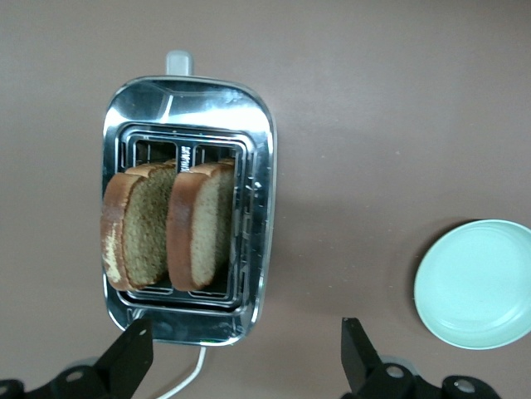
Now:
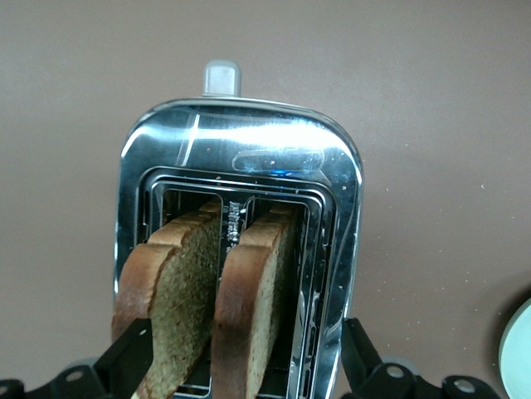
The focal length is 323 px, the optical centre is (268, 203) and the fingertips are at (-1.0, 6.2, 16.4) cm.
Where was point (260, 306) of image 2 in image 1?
[201, 212]
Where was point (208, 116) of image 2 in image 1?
[165, 88]
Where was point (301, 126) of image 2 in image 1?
[228, 93]
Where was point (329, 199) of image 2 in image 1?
[250, 144]
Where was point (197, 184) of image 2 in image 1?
[160, 136]
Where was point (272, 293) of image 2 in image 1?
[215, 215]
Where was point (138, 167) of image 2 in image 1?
[117, 124]
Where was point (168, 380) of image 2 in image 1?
[140, 272]
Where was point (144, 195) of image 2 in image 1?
[122, 145]
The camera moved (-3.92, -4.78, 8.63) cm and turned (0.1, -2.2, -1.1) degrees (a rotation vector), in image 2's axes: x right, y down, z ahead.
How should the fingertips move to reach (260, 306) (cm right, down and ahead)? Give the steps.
Match in image 1: (201, 212)
Lens distortion: small
Corrected for the turn = (201, 212) rotated by (-0.1, 2.2, 1.1) degrees = (214, 211)
Disparity in y = 211 − 306 = -95 px
Pixels from centre = 211 − 203 = 8 px
Depth = (focal length × move down − pixels from centre × move ahead) / disparity = (323 × (-4.78) − 8 × 8.63) / (-95) = (-1543.94 − 69.04) / (-95) = -1612.98 / (-95) = 17.0 cm
Right of the camera = (x − centre x) × depth / focal length = (260 − 268) × 17.0 / 323 = -0.4 cm
Down from the camera = (y − centre y) × depth / focal length = (306 − 203) × 17.0 / 323 = 5.4 cm
Offset = (right, down, depth) − fingertips = (-0.4, 5.4, 17.0) − (-1.0, 6.2, 16.4) = (0.6, -0.8, 0.6) cm
Would closing now pinch that exact spot? maybe
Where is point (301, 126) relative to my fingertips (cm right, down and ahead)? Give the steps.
Match in image 1: (228, 93)
Lens distortion: small
Corrected for the turn = (228, 93) rotated by (-0.1, 2.2, 1.1) degrees = (243, 93)
Disparity in x = 243 − 301 = -58 px
Pixels from centre = 243 − 268 = -25 px
Depth = (focal length × move right − pixels from centre × move ahead) / disparity = (323 × (-3.92) − (-25) × 8.63) / (-58) = (-1266.16 − (-215.75)) / (-58) = -1050.41 / (-58) = 18.1 cm
Right of the camera = (x − centre x) × depth / focal length = (301 − 268) × 18.1 / 323 = 1.8 cm
Down from the camera = (y − centre y) × depth / focal length = (126 − 203) × 18.1 / 323 = -4.3 cm
Offset = (right, down, depth) − fingertips = (1.8, -4.3, 18.1) − (-1.0, 6.2, 16.4) = (2.8, -10.5, 1.7) cm
Would closing now pinch that exact spot? no
